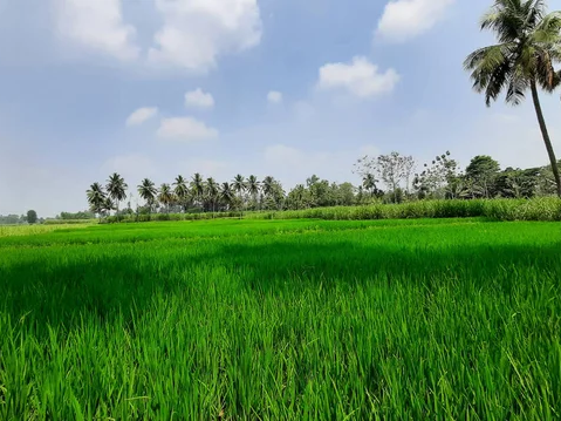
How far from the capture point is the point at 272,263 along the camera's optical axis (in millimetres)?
3921

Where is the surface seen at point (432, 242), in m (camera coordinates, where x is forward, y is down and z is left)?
(5.84, 0.60, -2.89)

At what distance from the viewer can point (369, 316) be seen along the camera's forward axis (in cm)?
175

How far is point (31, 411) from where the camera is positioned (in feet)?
3.71

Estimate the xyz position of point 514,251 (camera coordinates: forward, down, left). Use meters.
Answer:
(4.19, 0.56, -3.18)

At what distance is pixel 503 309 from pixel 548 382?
2.96 ft

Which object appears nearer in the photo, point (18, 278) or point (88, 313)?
point (88, 313)

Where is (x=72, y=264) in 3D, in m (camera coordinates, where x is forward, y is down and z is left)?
(4.37, 0.78, 3.00)

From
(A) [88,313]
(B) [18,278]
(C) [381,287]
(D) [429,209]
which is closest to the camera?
(A) [88,313]

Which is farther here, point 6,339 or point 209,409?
point 6,339

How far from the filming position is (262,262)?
404 centimetres

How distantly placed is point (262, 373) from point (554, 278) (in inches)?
106

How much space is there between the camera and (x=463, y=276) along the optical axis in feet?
9.07

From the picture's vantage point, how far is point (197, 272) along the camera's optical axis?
132 inches

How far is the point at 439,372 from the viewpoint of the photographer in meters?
1.14

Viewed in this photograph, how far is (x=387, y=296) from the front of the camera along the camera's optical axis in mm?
2164

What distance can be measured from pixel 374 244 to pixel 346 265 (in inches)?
94.3

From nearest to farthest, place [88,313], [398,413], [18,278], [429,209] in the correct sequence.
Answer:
[398,413]
[88,313]
[18,278]
[429,209]

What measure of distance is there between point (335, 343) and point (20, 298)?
2.49 m

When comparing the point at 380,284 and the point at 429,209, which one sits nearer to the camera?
the point at 380,284

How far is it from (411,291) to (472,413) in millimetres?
1475

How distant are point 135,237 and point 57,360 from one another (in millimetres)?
13360

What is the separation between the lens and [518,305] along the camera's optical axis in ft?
6.12
